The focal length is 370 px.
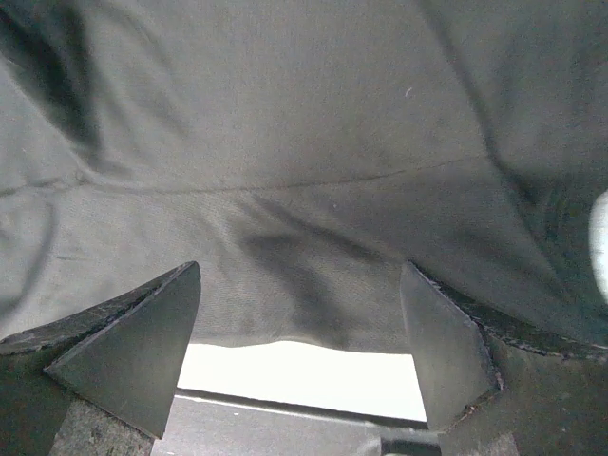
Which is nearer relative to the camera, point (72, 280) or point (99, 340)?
point (99, 340)

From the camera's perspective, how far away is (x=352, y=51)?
0.413 feet

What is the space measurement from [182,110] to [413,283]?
11.2 centimetres

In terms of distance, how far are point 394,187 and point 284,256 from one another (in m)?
0.060

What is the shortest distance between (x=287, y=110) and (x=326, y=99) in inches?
0.62

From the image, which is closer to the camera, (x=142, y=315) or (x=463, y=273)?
(x=142, y=315)

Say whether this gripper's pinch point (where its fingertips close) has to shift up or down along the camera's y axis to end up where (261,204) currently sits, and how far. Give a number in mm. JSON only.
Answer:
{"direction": "up", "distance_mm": 28}

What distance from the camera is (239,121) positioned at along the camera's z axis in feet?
0.483

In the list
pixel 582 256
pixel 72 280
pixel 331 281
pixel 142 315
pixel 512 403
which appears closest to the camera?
pixel 512 403

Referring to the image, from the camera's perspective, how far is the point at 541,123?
0.398 ft

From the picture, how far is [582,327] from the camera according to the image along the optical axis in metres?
0.150

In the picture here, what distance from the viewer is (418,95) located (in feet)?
0.416

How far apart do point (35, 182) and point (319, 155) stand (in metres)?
0.152

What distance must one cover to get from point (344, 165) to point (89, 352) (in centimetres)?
10.3

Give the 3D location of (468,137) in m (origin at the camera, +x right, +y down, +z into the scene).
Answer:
(0.054, -0.031, 0.129)

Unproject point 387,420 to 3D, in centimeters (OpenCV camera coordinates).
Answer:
(4.2, 10.7, 20.5)

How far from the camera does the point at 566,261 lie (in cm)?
14.0

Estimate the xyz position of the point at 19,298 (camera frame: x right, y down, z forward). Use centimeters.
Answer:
(-19.1, 4.7, 24.1)

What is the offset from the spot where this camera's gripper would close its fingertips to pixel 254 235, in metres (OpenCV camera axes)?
(-0.021, -0.014, 0.021)

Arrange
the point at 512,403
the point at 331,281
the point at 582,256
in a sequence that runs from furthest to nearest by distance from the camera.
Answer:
the point at 331,281 > the point at 582,256 > the point at 512,403

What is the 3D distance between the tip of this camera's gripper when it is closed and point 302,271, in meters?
0.024

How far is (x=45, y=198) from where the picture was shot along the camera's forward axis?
0.193m

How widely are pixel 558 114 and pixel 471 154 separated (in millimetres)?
28

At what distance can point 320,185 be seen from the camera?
0.496ft

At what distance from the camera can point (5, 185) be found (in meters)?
0.196

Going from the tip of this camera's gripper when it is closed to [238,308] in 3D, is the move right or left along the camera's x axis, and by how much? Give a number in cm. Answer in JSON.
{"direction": "left", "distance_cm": 3.3}
